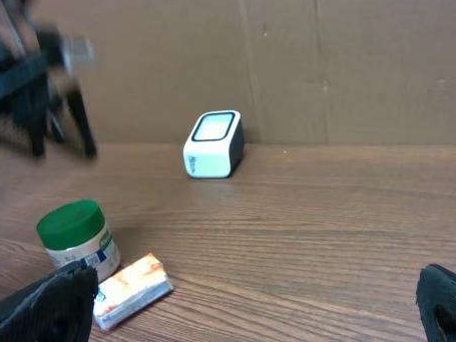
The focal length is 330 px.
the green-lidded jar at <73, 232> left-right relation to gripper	left
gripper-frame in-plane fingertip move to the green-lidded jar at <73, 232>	left 202 mm / down 139 mm
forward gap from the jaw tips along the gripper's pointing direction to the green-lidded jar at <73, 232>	205 mm
